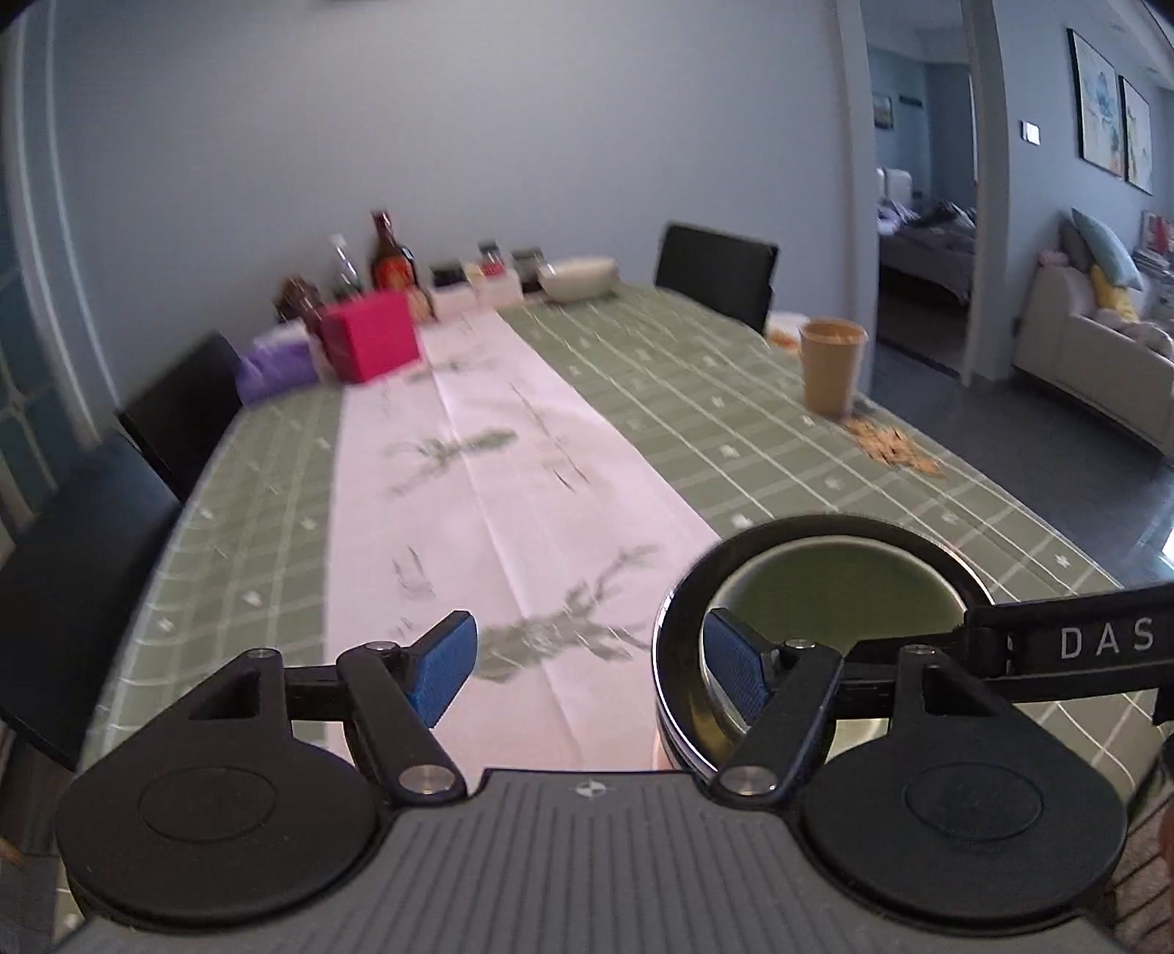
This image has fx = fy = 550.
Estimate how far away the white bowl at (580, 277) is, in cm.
101.5
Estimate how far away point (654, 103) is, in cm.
104.6
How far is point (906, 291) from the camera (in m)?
3.269
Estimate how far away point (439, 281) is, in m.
1.048
